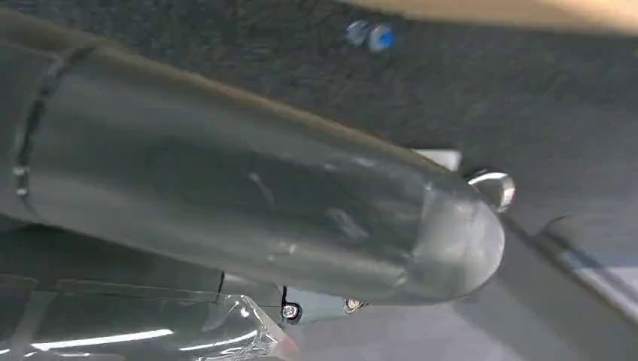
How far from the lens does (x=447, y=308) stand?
6.307ft

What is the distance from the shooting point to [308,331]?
171.2 cm
